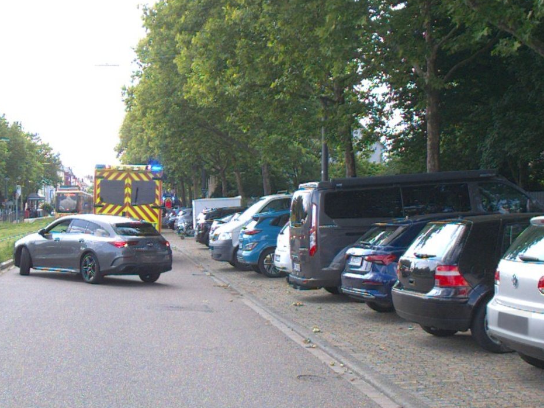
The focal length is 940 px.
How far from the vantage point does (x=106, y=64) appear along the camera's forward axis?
4722cm

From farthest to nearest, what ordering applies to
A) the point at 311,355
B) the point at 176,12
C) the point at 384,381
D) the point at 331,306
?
the point at 176,12, the point at 331,306, the point at 311,355, the point at 384,381

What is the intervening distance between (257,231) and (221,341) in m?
11.3

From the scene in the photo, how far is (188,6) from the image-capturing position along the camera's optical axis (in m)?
21.5

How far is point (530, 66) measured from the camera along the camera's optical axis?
28721mm

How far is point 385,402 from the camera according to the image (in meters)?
8.07

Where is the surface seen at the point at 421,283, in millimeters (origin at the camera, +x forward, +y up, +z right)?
(10880, -853, 1671)

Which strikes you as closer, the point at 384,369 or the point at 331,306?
the point at 384,369

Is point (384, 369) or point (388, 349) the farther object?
point (388, 349)

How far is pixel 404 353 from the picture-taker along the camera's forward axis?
1045cm

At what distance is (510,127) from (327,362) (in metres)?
20.0

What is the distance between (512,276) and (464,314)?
5.88 ft

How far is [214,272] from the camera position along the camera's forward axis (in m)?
24.8

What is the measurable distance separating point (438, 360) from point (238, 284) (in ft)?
36.1

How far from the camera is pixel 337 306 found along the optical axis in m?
15.6

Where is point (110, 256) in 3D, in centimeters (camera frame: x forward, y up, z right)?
(1983, -108, -343)

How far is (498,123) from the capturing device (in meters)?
28.3

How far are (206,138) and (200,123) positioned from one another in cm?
376

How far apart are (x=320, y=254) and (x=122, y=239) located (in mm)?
5263

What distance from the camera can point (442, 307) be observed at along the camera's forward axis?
10.7m

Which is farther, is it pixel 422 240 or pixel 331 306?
pixel 331 306

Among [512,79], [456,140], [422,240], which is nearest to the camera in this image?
[422,240]

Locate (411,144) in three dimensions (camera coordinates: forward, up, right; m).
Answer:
(37.13, 2.19, 5.34)
